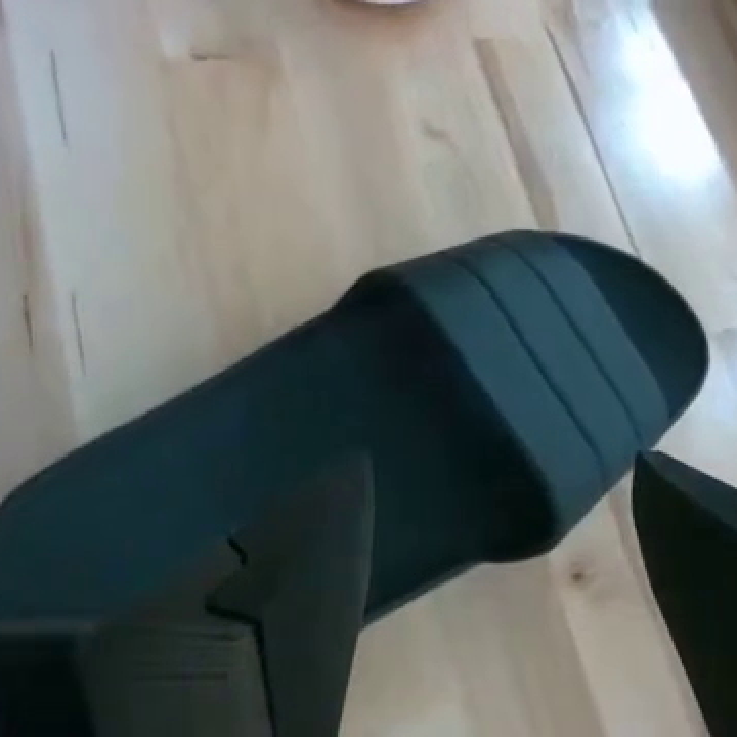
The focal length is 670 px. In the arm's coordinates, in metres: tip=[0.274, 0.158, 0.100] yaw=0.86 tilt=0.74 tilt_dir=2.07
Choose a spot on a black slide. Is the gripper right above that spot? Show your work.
Black slide: at (498, 367)
Where the gripper would land: (392, 525)
Error right in the image ≈ 0.019 m
Error up in the image ≈ 0.039 m
Image right, in the arm's axes = (cos(yaw), sin(yaw)) = (cos(0.86), sin(0.86)) = (0.652, 0.758)
Image up, in the arm's axes = (-sin(yaw), cos(yaw)) = (-0.758, 0.652)
Move = error right × image right + error up × image up = 0.019 × (0.652, 0.758) + 0.039 × (-0.758, 0.652) = (-0.017, 0.040) m
Target = tip + move = (0.274, 0.158) + (-0.017, 0.040) = (0.257, 0.198) m
Distance to move = √((-0.017)² + 0.040²) = 0.043 m
Lined up (within 0.02 m)? 0.043 ≥ 0.02, so no
